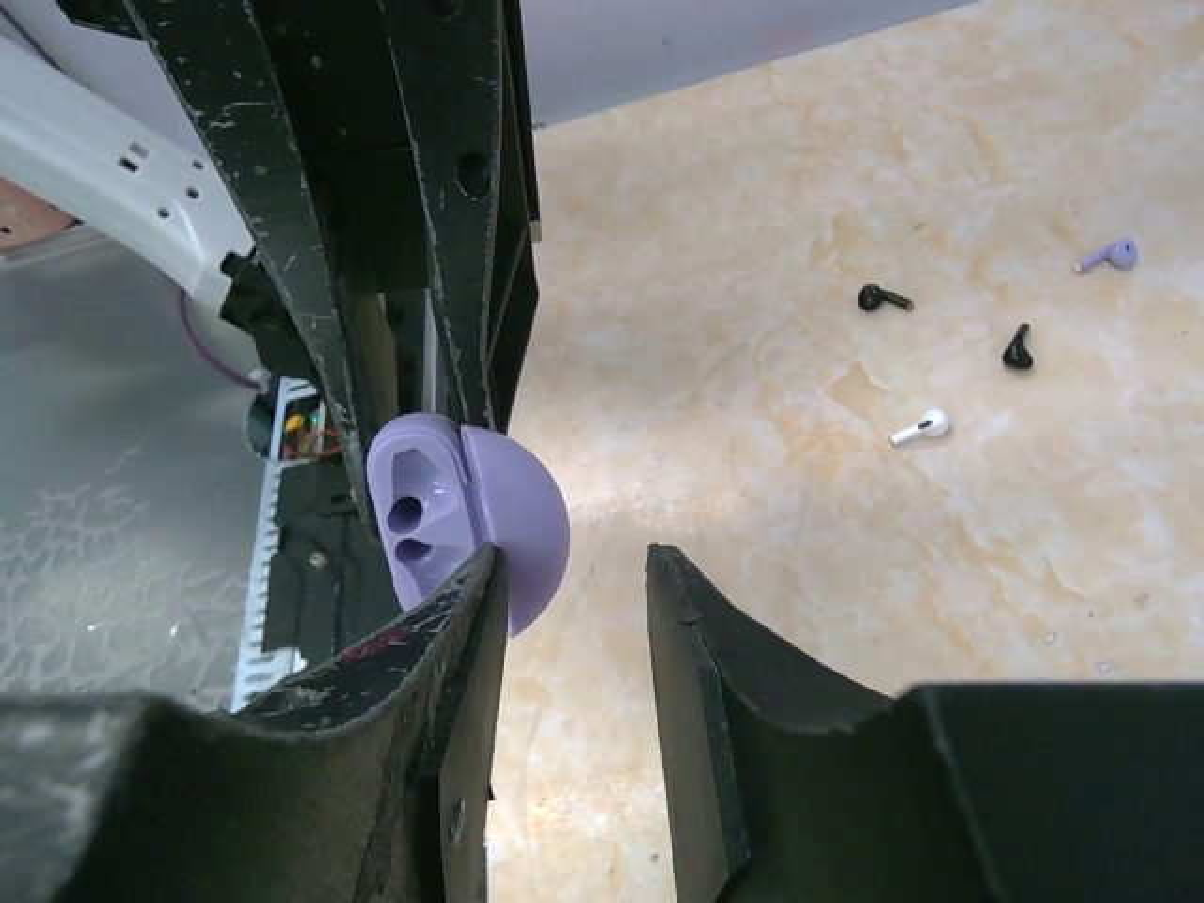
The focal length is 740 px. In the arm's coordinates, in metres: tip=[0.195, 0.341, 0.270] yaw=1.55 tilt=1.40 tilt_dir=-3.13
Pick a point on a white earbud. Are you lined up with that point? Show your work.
White earbud: at (934, 424)
Where the gripper would land, going straight down: (697, 751)
Error right in the picture ≈ 0.144 m
Error up in the picture ≈ 0.162 m
Picture right, in the arm's axes = (cos(yaw), sin(yaw)) = (cos(1.55), sin(1.55)) = (0.021, 1.000)
Picture up, in the arm's axes = (-sin(yaw), cos(yaw)) = (-1.000, 0.021)
Move = error right * picture right + error up * picture up = 0.144 * (0.021, 1.000) + 0.162 * (-1.000, 0.021) = (-0.159, 0.147) m
Goal = tip + move = (0.195, 0.341) + (-0.159, 0.147) = (0.036, 0.488) m
Distance to move = sqrt((-0.159)^2 + 0.147^2) = 0.217 m
Lined up (within 0.02 m)? 0.217 >= 0.02, so no
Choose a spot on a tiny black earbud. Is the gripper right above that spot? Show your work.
Tiny black earbud: at (1018, 358)
Where the gripper would land, going straight down: (697, 751)
Error right in the picture ≈ 0.198 m
Error up in the picture ≈ 0.199 m
Picture right, in the arm's axes = (cos(yaw), sin(yaw)) = (cos(1.55), sin(1.55)) = (0.021, 1.000)
Picture up, in the arm's axes = (-sin(yaw), cos(yaw)) = (-1.000, 0.021)
Move = error right * picture right + error up * picture up = 0.198 * (0.021, 1.000) + 0.199 * (-1.000, 0.021) = (-0.195, 0.202) m
Goal = tip + move = (0.195, 0.341) + (-0.195, 0.202) = (0.000, 0.543) m
Distance to move = sqrt((-0.195)^2 + 0.202^2) = 0.281 m
Lined up (within 0.02 m)? 0.281 >= 0.02, so no
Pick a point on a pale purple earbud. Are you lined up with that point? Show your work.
Pale purple earbud: at (1122, 253)
Where the gripper would land, going straight down: (697, 751)
Error right in the picture ≈ 0.271 m
Error up in the picture ≈ 0.263 m
Picture right, in the arm's axes = (cos(yaw), sin(yaw)) = (cos(1.55), sin(1.55)) = (0.021, 1.000)
Picture up, in the arm's axes = (-sin(yaw), cos(yaw)) = (-1.000, 0.021)
Move = error right * picture right + error up * picture up = 0.271 * (0.021, 1.000) + 0.263 * (-1.000, 0.021) = (-0.257, 0.277) m
Goal = tip + move = (0.195, 0.341) + (-0.257, 0.277) = (-0.062, 0.618) m
Distance to move = sqrt((-0.257)^2 + 0.277^2) = 0.378 m
Lined up (within 0.02 m)? 0.378 >= 0.02, so no
